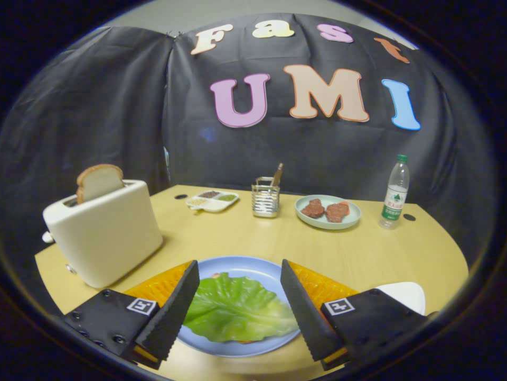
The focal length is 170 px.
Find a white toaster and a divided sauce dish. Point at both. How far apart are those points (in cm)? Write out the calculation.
White toaster: at (108, 235), depth ≈ 20.4 cm
Divided sauce dish: at (212, 201), depth ≈ 57.7 cm
Offset across the image ≈ 11.9 cm
Depth offset = 57.7 - 20.4 = 37.3 cm
Straight-line distance = √(offset across the image² + depth offset²) = √(11.9² + 37.3²) = 39.2 cm
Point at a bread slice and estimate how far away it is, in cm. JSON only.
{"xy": [99, 182], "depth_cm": 20.6}
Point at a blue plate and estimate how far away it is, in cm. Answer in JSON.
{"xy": [242, 265], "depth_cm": 27.7}
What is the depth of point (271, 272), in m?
0.26
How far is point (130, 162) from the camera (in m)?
0.71
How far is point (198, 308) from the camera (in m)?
0.18
